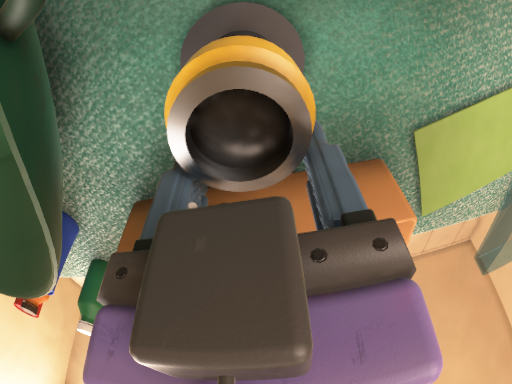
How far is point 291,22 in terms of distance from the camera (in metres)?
0.176

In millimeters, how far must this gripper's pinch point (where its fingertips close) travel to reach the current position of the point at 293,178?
122

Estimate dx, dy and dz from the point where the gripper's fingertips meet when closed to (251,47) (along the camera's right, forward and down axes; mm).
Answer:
(1, -62, -31)

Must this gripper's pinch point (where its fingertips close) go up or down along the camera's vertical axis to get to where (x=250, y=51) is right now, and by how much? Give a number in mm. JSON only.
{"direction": "up", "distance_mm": 29}

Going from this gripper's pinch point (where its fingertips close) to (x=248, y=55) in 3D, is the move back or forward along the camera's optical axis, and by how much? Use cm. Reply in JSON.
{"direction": "back", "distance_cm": 6.2}

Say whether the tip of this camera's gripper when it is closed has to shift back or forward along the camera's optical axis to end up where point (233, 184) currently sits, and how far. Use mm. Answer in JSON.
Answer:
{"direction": "back", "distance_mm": 35}

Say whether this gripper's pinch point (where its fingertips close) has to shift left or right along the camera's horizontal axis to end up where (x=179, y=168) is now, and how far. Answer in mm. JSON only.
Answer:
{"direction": "left", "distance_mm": 36}

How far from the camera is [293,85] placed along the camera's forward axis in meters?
0.096

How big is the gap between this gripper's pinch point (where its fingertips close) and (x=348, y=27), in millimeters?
134

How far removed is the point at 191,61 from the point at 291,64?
0.041 metres

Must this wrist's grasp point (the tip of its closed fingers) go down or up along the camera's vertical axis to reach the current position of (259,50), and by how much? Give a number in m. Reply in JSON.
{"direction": "up", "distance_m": 0.030}

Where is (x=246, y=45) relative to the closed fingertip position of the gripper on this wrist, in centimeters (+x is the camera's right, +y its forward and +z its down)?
(-0.1, -6.3, -3.1)

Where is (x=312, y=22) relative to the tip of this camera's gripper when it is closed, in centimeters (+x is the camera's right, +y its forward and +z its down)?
(4.7, 1.9, -10.7)

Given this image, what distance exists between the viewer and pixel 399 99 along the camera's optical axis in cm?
22.0

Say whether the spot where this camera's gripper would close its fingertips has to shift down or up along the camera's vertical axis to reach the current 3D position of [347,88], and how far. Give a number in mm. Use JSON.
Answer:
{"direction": "up", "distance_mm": 67}

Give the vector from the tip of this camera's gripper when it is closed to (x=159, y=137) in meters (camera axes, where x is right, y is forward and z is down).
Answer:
(-0.092, 0.087, -0.027)

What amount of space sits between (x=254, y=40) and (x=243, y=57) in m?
0.019

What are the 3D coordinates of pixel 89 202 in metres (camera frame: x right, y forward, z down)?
(-0.220, 0.300, 0.014)

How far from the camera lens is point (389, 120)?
23.7 centimetres

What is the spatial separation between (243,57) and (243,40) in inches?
0.60
